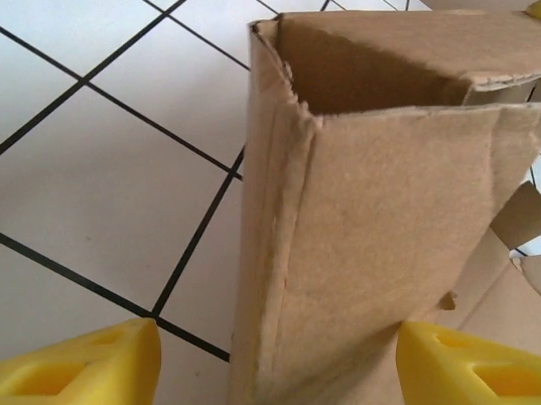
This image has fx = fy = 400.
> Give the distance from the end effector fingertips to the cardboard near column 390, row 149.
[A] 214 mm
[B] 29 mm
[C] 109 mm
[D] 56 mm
[D]
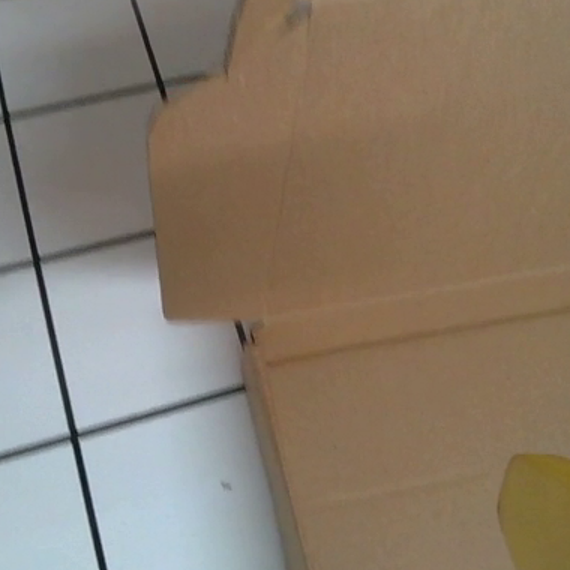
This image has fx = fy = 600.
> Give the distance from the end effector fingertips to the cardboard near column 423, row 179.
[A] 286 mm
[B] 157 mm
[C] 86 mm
[B]
